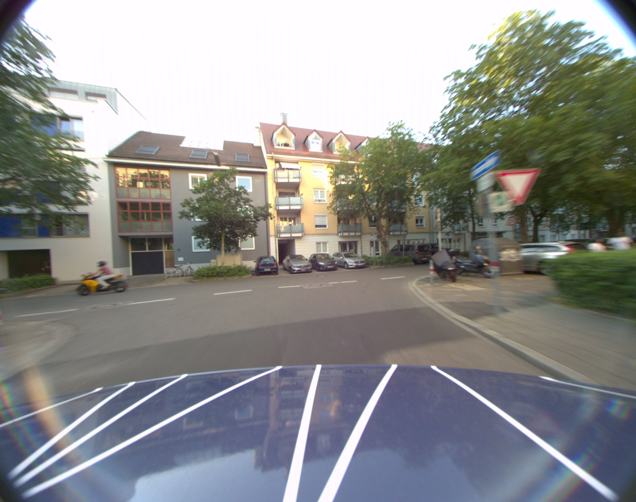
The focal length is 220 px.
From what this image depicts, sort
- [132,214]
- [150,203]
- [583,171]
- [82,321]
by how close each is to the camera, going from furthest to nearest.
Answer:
[132,214] → [150,203] → [583,171] → [82,321]

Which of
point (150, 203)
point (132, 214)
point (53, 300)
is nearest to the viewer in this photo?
point (53, 300)

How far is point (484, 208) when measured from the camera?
4690 millimetres

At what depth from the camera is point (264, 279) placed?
52.4ft

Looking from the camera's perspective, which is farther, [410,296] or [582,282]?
[410,296]

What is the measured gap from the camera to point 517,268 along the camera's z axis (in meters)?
10.1

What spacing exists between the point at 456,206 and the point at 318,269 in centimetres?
1937

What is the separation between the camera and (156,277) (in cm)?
1846

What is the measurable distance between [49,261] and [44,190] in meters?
9.14

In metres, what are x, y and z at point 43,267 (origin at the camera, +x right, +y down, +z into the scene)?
(-22.27, 1.16, 18.05)

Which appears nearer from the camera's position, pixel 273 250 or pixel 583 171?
pixel 583 171

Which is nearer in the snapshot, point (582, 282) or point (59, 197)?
point (582, 282)

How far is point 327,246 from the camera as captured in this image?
25.0m

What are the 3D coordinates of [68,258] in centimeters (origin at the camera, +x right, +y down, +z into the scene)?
(-2007, 40, 1789)

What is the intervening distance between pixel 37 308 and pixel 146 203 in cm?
1320

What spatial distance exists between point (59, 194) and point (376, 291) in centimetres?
2077

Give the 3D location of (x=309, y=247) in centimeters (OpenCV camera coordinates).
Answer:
(-107, -66, 2421)

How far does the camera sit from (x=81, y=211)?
18.1 m

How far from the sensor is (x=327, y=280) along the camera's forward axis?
12.6 meters

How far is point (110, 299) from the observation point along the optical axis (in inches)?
401

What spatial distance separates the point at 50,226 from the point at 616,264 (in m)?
24.9

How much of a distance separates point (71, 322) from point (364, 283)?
413 inches

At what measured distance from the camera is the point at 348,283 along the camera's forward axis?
11.2 meters
